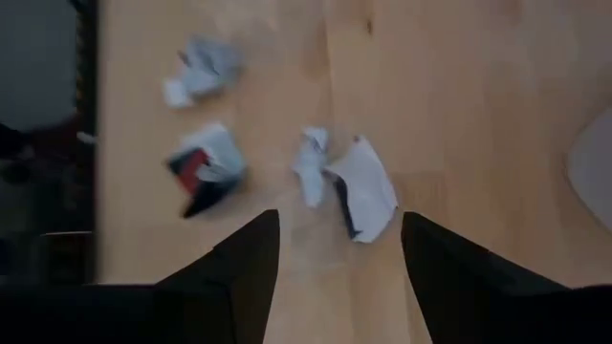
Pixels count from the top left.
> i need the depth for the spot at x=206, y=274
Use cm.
6.4 cm.
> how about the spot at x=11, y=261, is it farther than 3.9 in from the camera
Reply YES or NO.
YES.
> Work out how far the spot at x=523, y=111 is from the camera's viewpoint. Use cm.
25.4 cm.
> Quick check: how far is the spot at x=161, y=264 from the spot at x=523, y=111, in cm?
32.0 cm.
